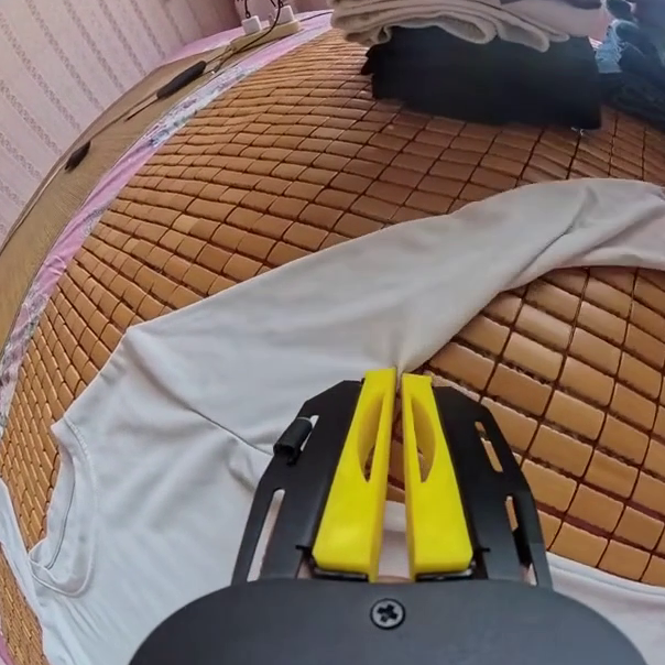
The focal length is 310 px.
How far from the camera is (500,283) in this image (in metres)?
0.199

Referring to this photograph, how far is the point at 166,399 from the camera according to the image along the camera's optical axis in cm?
25.4

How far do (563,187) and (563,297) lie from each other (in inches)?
4.78

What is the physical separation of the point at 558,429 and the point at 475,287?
114 mm

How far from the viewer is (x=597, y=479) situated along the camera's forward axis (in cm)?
13.2

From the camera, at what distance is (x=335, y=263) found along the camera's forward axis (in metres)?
0.249

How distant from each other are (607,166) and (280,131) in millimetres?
403

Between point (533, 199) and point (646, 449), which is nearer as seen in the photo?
point (646, 449)

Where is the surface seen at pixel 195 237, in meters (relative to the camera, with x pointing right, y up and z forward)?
(-0.158, 0.109, 0.337)

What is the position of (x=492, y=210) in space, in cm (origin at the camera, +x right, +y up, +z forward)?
(13.0, 10.7, 23.0)

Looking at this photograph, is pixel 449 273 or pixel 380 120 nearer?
pixel 449 273

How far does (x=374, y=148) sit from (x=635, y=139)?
13.51 inches

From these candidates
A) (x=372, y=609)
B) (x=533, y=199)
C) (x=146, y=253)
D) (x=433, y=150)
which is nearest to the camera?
(x=372, y=609)

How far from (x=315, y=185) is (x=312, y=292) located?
14.0 cm

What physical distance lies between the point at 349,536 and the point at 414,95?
0.406 meters

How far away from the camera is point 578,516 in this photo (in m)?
0.127

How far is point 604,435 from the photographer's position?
0.464ft

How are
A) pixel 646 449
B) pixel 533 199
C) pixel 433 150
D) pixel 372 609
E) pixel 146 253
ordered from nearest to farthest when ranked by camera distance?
pixel 372 609
pixel 646 449
pixel 533 199
pixel 433 150
pixel 146 253

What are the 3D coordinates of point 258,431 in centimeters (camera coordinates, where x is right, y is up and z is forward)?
(-5.3, -6.6, 20.7)

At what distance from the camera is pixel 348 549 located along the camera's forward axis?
5.7 centimetres

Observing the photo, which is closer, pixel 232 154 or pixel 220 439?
pixel 220 439

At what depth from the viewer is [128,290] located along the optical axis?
13.46 inches

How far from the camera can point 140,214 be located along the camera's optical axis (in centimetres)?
41.1
